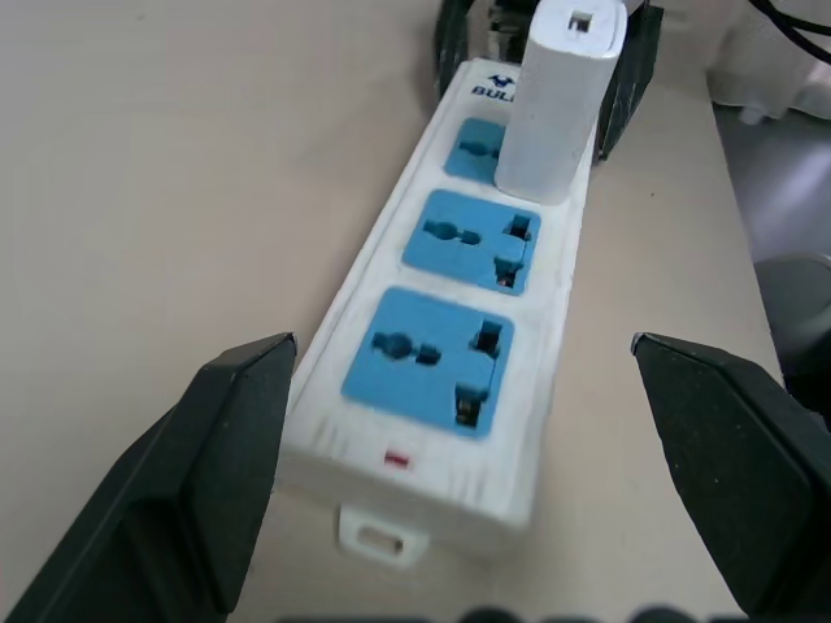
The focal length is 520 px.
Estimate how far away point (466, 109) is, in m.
0.187
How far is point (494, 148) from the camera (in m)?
0.173
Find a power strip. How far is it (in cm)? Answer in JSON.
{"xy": [422, 386], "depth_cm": 11.7}
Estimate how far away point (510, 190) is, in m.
0.160
